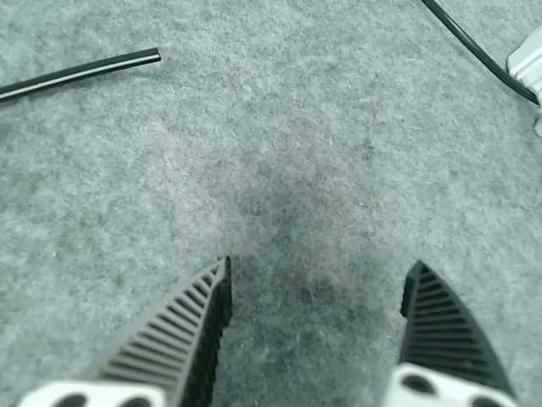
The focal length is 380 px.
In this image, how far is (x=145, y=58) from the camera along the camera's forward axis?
5.62 inches

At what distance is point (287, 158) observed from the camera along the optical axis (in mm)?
161

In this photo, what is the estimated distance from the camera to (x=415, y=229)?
17.0cm

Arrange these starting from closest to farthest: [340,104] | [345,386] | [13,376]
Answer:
[13,376] < [345,386] < [340,104]

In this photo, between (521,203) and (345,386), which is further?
(521,203)

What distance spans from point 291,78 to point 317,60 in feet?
0.06

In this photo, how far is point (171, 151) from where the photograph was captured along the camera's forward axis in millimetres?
147

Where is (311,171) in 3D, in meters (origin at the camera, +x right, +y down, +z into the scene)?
(0.018, -0.014, 0.162)

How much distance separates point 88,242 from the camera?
131mm

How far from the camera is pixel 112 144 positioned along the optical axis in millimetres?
141

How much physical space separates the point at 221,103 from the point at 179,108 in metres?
0.02

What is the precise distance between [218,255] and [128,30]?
0.320ft

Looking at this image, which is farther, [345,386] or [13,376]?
[345,386]

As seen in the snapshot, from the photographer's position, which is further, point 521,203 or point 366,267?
point 521,203

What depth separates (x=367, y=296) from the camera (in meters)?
0.15

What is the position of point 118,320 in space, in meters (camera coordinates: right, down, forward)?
(-0.050, 0.038, 0.127)

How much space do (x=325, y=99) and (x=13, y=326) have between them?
0.15 meters

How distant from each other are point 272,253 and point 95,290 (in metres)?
0.06

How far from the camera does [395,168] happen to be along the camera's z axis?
0.17m

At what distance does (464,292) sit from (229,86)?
13.5 cm

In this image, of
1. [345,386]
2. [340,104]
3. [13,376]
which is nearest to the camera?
[13,376]

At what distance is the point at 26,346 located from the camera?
0.12 meters

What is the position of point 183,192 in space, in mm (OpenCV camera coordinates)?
(-33, -5, 144)
